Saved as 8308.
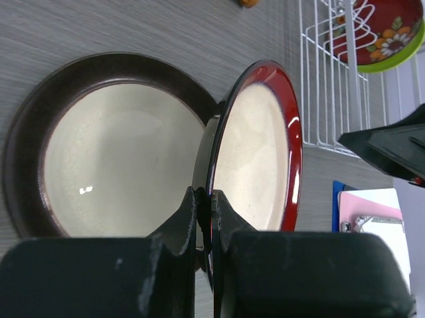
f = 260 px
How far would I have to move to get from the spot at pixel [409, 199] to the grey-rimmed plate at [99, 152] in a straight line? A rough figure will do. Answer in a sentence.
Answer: Measured in 3D, the distance from the spot at pixel [409, 199] to the grey-rimmed plate at [99, 152] is 859mm.
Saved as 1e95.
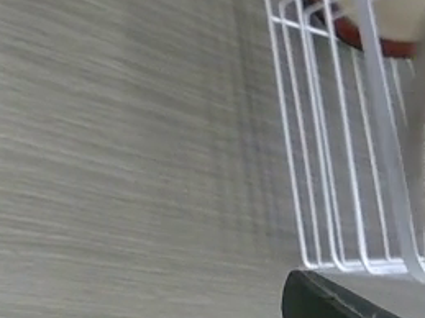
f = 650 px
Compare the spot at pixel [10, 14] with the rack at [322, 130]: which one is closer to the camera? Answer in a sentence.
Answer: Weighing the spot at pixel [10, 14] against the rack at [322, 130] for camera distance, the nearer is the spot at pixel [10, 14].
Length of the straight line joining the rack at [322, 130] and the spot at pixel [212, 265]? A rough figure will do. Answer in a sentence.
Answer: The rack at [322, 130] and the spot at pixel [212, 265] sit about 179mm from each other.
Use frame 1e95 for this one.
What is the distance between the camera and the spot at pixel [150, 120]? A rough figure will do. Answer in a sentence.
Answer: In camera coordinates, the spot at pixel [150, 120] has a depth of 436mm.
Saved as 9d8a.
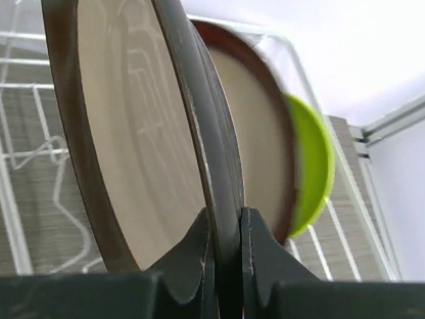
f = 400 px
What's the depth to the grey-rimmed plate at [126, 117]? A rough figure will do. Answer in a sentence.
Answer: Judging by eye, the grey-rimmed plate at [126, 117] is 222mm from the camera.
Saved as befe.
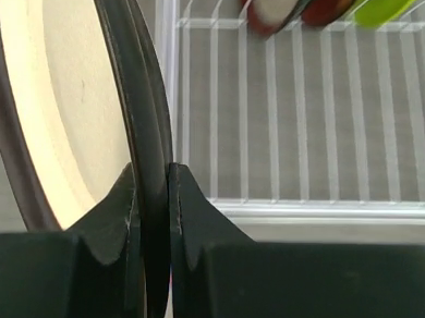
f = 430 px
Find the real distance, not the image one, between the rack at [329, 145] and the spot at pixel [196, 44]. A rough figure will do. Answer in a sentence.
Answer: The estimated distance from the spot at pixel [196, 44] to the rack at [329, 145] is 181mm.
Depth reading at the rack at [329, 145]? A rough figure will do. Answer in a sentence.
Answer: The camera depth at the rack at [329, 145] is 469mm.
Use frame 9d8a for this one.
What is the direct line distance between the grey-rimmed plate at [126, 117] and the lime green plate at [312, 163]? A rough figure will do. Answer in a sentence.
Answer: The grey-rimmed plate at [126, 117] and the lime green plate at [312, 163] sit about 183mm from each other.
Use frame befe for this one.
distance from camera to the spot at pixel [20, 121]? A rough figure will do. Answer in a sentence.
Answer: Relative to the camera, the spot at pixel [20, 121] sits at a depth of 235mm.
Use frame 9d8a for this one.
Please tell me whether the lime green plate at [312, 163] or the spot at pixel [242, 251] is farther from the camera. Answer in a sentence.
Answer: Of the lime green plate at [312, 163] and the spot at pixel [242, 251], the more distant from the viewpoint is the lime green plate at [312, 163].
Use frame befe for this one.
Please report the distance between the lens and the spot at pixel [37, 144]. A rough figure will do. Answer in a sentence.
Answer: The picture puts the spot at pixel [37, 144] at a depth of 233mm.
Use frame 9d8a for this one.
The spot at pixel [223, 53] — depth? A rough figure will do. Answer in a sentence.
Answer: The distance from the camera to the spot at pixel [223, 53] comes out to 247mm.
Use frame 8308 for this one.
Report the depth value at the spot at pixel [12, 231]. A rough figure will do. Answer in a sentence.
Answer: The distance from the camera to the spot at pixel [12, 231] comes out to 197mm.
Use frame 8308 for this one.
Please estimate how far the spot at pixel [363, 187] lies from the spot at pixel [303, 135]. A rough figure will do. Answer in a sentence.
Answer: The vector from the spot at pixel [363, 187] to the spot at pixel [303, 135] has a length of 250mm.
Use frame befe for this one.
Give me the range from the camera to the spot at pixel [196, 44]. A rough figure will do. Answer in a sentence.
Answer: The depth of the spot at pixel [196, 44] is 473mm.
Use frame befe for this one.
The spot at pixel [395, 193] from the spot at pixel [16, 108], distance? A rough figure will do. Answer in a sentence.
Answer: From the spot at pixel [395, 193] to the spot at pixel [16, 108] it is 384mm.
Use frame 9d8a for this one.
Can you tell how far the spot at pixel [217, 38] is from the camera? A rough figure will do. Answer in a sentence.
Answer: The distance from the camera to the spot at pixel [217, 38] comes out to 246mm.
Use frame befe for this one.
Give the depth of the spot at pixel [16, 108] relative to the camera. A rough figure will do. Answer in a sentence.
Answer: The depth of the spot at pixel [16, 108] is 234mm.
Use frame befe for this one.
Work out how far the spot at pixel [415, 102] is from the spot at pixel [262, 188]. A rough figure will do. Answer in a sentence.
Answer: The direct distance between the spot at pixel [415, 102] and the spot at pixel [262, 188] works out to 195mm.
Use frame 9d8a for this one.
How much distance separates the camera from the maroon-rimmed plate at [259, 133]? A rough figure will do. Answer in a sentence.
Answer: The distance from the camera to the maroon-rimmed plate at [259, 133] is 236mm.
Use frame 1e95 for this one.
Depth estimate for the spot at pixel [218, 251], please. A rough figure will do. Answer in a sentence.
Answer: The camera is separated from the spot at pixel [218, 251] by 448mm.
